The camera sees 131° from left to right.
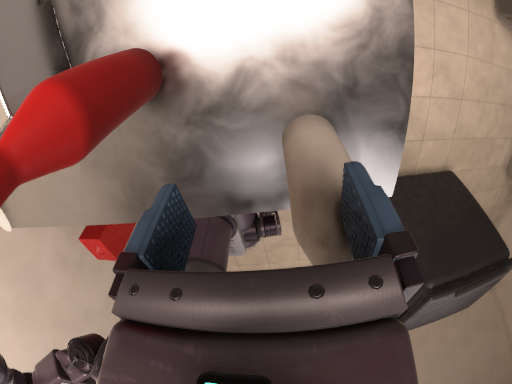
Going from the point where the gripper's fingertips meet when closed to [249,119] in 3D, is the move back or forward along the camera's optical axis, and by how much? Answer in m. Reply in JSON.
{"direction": "forward", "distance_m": 0.122}

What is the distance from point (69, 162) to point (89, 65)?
3.03 inches

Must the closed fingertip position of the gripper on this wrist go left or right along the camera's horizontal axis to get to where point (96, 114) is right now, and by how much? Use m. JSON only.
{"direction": "left", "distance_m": 0.112}

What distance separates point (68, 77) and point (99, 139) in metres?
0.054

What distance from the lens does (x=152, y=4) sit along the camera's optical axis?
0.161m

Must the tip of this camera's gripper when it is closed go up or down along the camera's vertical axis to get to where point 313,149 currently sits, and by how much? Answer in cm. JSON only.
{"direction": "up", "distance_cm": 4.0}

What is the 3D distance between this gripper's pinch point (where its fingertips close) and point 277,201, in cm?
20.7

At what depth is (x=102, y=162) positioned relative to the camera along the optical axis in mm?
296

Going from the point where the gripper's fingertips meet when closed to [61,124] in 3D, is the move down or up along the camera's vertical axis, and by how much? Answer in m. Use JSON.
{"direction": "up", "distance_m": 0.044}

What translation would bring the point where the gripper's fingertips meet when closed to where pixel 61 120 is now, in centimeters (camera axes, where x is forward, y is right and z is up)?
(-3.7, -11.9, 4.6)

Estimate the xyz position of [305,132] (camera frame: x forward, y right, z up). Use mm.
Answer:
(211, 48, 58)

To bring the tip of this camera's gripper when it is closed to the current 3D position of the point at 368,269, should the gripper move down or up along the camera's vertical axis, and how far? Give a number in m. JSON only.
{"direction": "down", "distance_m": 0.020}

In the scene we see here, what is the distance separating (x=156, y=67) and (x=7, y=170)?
18.0 cm

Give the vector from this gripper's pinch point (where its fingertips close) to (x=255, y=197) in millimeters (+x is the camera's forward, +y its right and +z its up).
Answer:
(201, -4, -5)

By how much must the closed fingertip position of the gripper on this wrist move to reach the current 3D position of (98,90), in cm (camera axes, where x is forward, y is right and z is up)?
(-1.2, -11.3, 7.5)

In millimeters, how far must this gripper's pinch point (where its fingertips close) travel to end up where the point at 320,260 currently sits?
55

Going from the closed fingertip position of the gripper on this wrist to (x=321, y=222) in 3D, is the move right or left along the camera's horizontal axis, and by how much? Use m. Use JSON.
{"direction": "right", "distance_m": 0.039}

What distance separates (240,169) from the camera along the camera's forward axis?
0.300m

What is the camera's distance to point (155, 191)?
1.088ft

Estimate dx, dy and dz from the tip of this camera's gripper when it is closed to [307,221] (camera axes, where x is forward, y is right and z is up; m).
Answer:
(0.016, 0.031, -0.016)
